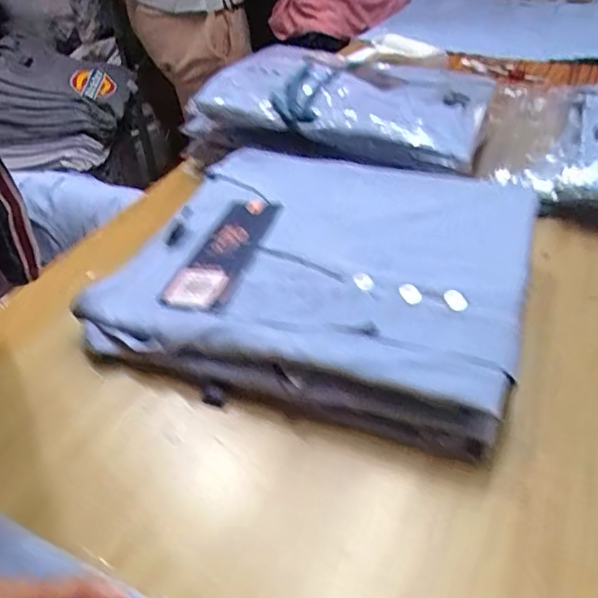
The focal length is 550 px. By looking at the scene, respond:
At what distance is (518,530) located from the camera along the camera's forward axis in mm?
278

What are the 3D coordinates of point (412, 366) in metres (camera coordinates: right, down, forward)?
(0.063, 0.038, 0.309)

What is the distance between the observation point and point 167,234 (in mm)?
426

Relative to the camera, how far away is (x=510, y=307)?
1.055 feet

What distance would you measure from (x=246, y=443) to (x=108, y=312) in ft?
0.424

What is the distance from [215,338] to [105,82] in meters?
1.618

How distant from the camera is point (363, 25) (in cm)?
108.4

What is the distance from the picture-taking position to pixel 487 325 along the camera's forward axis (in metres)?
0.315

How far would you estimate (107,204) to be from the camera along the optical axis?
2.195 feet

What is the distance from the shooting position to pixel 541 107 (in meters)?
0.626

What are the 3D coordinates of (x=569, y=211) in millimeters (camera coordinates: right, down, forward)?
(233, -76, 478)

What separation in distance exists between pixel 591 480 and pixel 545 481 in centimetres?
2.6

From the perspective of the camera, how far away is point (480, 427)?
0.292 metres

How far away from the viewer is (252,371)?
33.6 cm

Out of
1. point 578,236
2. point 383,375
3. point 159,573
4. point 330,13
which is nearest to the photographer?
point 159,573

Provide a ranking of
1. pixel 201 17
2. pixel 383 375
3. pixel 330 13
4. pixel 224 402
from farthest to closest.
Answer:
pixel 201 17 > pixel 330 13 > pixel 224 402 > pixel 383 375

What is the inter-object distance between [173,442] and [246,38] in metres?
1.219

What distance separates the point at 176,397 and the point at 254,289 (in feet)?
0.279

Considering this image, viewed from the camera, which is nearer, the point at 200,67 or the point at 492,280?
the point at 492,280

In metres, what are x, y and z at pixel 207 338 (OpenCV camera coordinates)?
(-0.057, 0.025, 0.344)

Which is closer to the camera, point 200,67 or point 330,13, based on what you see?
point 330,13

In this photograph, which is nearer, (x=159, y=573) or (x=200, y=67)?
(x=159, y=573)

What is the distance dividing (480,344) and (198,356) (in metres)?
0.168
